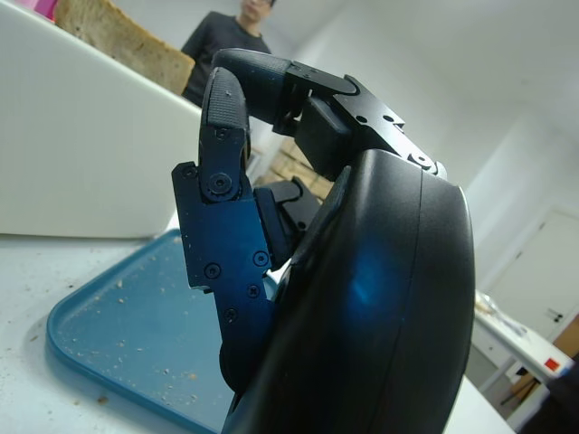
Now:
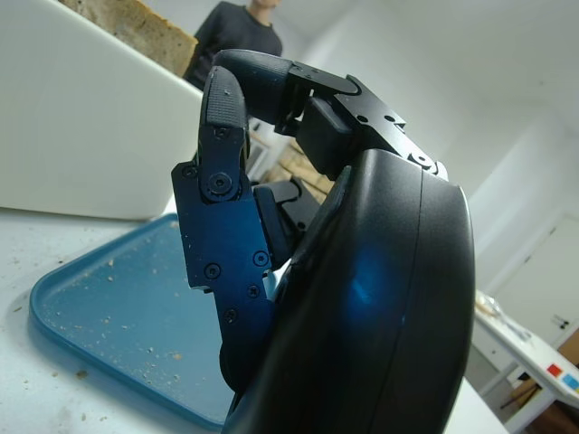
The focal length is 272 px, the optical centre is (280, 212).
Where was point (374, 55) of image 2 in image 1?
[362, 60]
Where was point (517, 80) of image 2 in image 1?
[501, 81]
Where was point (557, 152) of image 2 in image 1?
[543, 149]
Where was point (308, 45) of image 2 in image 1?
[296, 52]
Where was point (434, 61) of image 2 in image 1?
[420, 64]
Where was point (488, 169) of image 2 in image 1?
[476, 168]
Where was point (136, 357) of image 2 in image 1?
[153, 379]
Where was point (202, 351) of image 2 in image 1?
[215, 368]
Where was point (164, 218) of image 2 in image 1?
[167, 234]
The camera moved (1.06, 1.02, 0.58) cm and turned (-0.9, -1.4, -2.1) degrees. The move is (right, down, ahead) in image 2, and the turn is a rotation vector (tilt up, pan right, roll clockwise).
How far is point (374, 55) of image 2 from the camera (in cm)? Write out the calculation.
Same point in image 1: (362, 60)
Lens distortion: small
Without the rotation = (362, 60) rotated by (0.9, 1.4, 2.1) degrees = (376, 56)
Disparity in x = 376 - 374 = 2 px, too small to triangulate
Depth by eye ≈ 289.8 cm
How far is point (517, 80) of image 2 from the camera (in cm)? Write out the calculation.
Same point in image 1: (501, 81)
Lens distortion: small
Without the rotation = (501, 81) rotated by (0.9, 1.4, 2.1) degrees = (519, 81)
Disparity in x = 519 - 517 = 2 px, too small to triangulate
Depth by eye ≈ 264.3 cm
